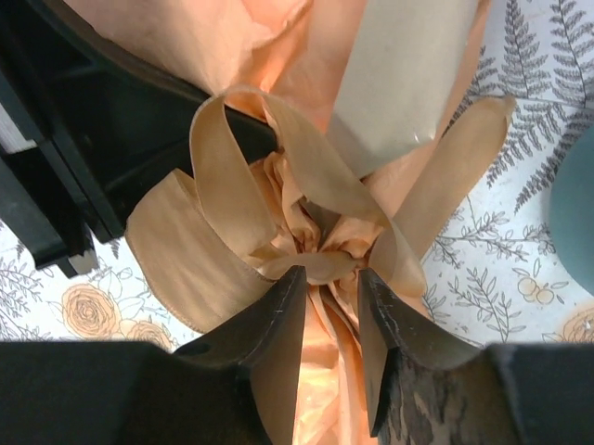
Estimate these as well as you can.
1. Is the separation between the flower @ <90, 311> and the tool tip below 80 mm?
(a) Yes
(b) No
b
